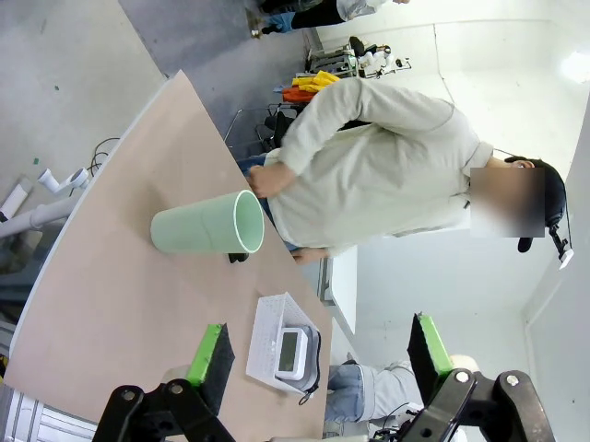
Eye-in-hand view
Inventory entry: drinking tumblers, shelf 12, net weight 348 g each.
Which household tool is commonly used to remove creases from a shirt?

A clothes iron

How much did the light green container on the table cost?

The photo doesn't show its price, so I can't tell.

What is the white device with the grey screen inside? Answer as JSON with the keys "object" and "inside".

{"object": "white device with a grey screen", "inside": "white basket"}

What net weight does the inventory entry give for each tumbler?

The entry gives a net weight of 348 g for each tumbler.

Find which of the cup located at (x=207, y=224) and the point at (x=95, y=149) lies farther from the camera.

I'd go with the point at (x=95, y=149).

how far is it the point at (x=474, y=73) to the point at (x=442, y=116)
I need it in centimeters.

Straight line: 515.0 cm.

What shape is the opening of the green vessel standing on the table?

Round, like a circle

